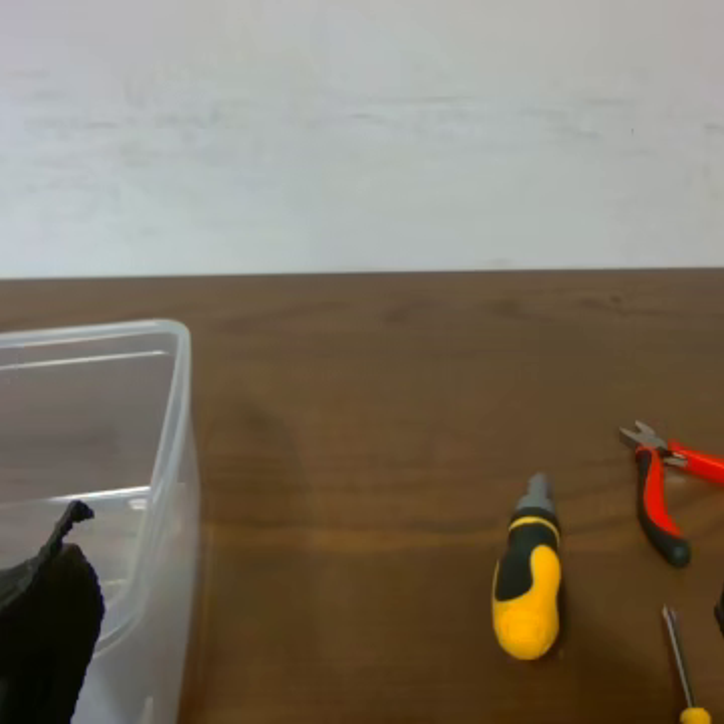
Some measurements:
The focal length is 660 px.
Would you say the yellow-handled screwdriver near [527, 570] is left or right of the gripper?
right
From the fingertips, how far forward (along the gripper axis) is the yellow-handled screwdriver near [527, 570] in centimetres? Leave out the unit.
14.0
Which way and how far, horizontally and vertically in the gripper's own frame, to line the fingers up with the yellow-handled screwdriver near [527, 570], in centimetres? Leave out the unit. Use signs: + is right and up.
5.1, -12.2
